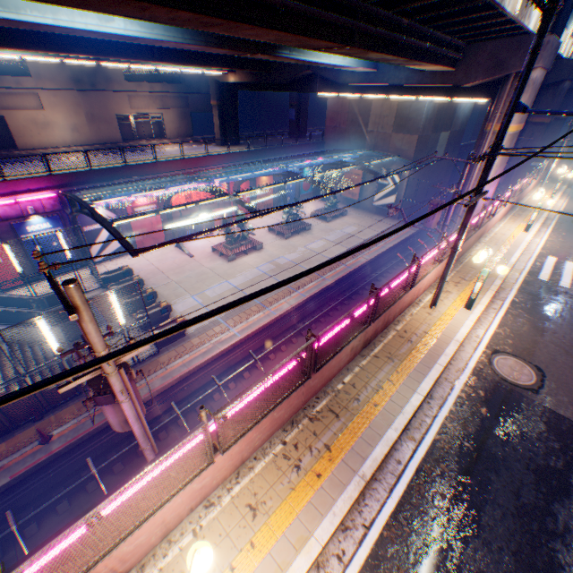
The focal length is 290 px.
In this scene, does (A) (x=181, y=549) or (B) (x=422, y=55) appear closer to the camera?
(A) (x=181, y=549)

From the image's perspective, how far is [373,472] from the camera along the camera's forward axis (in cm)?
592

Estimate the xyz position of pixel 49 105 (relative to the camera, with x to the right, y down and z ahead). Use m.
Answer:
(-26.99, -20.67, 32.66)

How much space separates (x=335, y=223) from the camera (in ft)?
109

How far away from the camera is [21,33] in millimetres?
15633

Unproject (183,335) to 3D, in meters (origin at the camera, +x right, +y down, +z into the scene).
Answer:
(-6.20, 2.92, 17.17)

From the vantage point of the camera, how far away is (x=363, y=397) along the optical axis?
23.8ft

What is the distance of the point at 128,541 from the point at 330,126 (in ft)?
134

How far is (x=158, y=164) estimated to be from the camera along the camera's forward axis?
79.2 ft

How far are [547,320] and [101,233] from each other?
91.8ft

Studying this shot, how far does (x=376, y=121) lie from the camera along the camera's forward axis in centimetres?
3203

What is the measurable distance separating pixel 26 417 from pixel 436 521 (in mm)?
16070

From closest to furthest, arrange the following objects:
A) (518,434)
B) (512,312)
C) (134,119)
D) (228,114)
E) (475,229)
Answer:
(518,434)
(512,312)
(475,229)
(228,114)
(134,119)

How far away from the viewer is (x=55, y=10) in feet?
29.2

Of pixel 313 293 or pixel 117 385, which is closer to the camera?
pixel 117 385

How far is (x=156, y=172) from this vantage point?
2425 cm

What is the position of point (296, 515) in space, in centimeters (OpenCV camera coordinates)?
(19, 414, 518)

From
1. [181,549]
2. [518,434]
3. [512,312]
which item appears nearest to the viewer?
[181,549]

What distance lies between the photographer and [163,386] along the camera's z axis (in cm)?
1441

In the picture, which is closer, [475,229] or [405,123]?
[475,229]

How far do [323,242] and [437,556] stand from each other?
84.1ft

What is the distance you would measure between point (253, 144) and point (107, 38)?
3108cm

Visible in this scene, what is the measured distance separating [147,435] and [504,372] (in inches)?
384
